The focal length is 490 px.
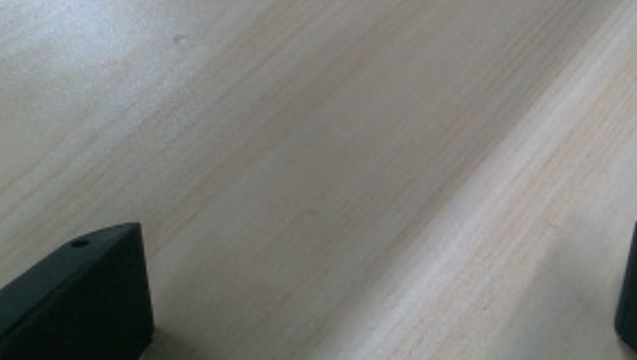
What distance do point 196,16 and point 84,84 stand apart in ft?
0.146

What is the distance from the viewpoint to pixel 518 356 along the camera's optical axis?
0.367 feet

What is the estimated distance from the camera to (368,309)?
0.119 m

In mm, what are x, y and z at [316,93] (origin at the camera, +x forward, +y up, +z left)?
(156, 27, 1)

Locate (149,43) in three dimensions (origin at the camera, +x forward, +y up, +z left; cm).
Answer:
(16.9, 4.6, 5.7)

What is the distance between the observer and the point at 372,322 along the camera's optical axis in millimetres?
118

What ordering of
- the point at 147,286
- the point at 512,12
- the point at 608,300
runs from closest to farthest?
1. the point at 147,286
2. the point at 608,300
3. the point at 512,12

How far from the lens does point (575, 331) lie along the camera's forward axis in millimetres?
114

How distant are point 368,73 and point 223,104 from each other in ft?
0.154

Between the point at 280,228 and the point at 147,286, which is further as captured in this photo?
the point at 280,228

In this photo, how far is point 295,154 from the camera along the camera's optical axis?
14.4cm

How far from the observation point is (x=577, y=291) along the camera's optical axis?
120mm

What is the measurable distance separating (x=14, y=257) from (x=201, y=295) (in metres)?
0.052

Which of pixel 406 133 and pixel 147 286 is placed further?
pixel 406 133

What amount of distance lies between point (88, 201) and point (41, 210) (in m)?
0.013

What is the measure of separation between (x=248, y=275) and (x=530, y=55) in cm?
11.6

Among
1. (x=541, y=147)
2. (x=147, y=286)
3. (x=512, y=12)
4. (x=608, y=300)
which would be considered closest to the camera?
(x=147, y=286)

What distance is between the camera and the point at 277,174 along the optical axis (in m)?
0.141

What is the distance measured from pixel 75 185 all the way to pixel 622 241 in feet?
0.498

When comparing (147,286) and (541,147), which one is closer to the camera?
(147,286)

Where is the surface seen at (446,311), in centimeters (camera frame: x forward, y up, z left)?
(11.8, -3.3, -3.2)

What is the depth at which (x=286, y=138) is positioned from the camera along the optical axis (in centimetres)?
14.7

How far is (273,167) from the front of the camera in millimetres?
142
